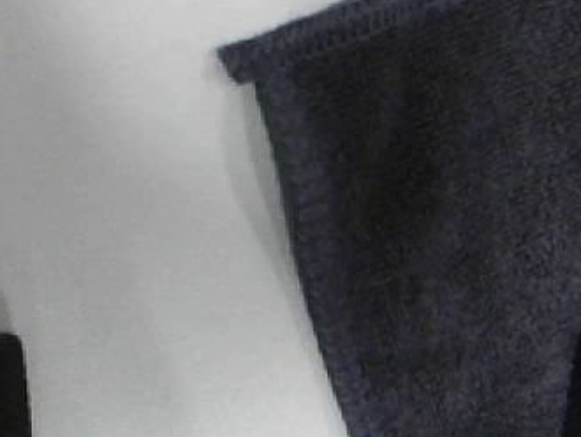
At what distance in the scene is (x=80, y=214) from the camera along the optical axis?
5.01 inches

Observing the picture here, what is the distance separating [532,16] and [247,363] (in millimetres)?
80

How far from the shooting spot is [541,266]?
16.8 cm

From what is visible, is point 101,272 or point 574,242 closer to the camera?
point 101,272

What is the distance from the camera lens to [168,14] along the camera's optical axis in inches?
5.00

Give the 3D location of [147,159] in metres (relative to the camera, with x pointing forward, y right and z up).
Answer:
(0.130, -0.022, 0.009)

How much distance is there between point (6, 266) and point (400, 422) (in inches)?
2.98

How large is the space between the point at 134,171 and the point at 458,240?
61 millimetres

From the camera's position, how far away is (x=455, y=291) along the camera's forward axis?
159mm

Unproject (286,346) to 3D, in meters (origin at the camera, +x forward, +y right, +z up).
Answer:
(0.147, -0.001, -0.021)

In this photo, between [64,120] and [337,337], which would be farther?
[337,337]

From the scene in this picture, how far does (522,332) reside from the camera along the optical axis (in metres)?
0.17

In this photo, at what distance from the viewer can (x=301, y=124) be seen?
0.455ft

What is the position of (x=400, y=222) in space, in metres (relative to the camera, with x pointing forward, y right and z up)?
(0.151, 0.019, -0.001)

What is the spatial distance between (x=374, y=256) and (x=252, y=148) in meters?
0.03

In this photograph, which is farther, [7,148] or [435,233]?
[435,233]

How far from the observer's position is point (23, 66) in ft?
0.39

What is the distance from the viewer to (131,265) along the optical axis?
0.433 feet

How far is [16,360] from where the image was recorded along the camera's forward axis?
0.384ft

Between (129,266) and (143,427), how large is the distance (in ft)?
0.09

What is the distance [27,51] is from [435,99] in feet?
0.22
